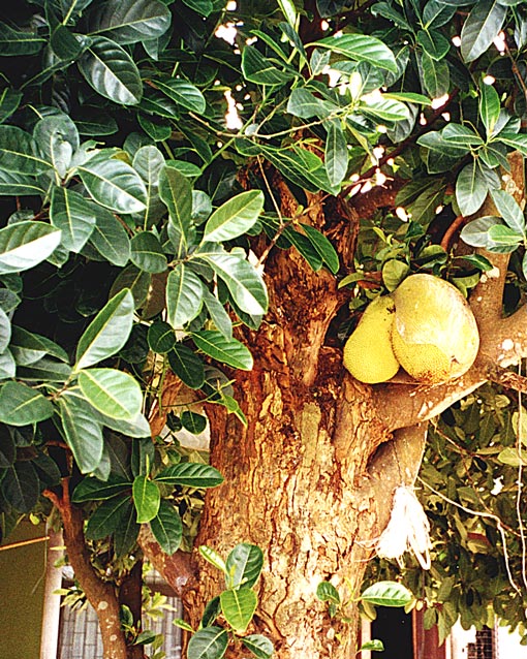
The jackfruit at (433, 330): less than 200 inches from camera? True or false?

true

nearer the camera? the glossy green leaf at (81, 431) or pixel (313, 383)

the glossy green leaf at (81, 431)

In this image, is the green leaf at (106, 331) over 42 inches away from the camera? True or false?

true

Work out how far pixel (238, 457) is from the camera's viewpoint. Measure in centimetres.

346.4 centimetres

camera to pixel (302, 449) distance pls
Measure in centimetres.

344.3 centimetres

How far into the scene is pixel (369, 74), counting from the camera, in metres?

2.623 metres

